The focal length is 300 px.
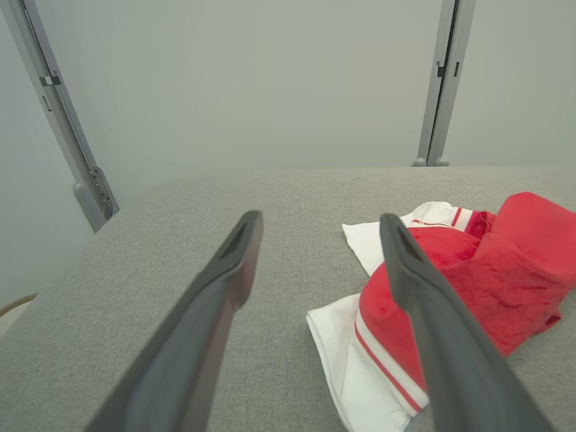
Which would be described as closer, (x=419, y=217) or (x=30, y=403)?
(x=30, y=403)

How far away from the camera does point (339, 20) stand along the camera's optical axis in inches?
26.54

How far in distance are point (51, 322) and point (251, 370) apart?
0.205m

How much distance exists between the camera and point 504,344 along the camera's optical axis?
0.182 metres

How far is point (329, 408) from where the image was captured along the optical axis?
199 mm

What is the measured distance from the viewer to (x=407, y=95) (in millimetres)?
753

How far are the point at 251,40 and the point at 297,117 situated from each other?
21.8cm

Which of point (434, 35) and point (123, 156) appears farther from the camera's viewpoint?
point (123, 156)

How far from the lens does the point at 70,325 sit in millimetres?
279

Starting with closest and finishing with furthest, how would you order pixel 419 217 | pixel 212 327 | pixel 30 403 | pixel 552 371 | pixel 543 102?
pixel 212 327 < pixel 552 371 < pixel 30 403 < pixel 419 217 < pixel 543 102

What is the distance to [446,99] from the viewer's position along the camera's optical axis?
748 millimetres

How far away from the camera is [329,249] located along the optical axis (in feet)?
1.042

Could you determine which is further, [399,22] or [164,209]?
[399,22]

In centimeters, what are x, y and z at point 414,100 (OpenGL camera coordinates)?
(34.1, 31.3, -75.9)

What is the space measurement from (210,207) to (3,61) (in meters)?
0.586

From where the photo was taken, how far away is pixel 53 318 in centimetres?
29.2

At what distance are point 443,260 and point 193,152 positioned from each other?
79.9cm

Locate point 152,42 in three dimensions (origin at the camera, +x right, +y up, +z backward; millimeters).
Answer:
(-335, 432, -730)

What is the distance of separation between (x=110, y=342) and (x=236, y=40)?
708 mm

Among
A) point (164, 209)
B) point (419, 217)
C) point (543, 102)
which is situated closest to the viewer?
point (419, 217)

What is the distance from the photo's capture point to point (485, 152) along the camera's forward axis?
812 millimetres

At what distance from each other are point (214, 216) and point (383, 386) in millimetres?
283

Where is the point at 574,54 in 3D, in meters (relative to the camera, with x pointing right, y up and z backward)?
(0.733, 0.414, -0.652)
